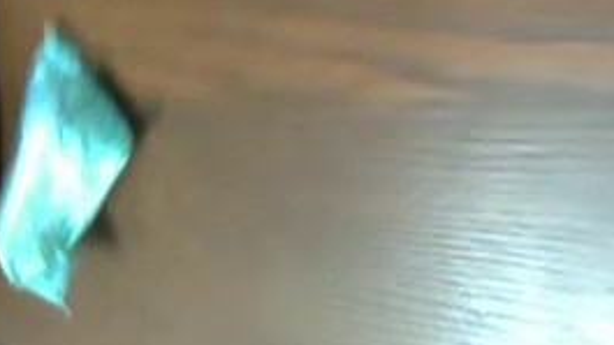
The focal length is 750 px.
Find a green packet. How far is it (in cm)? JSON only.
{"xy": [72, 156], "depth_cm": 34.5}
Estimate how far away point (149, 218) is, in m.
0.372
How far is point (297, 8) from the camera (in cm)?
30.1
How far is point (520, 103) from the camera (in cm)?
26.2
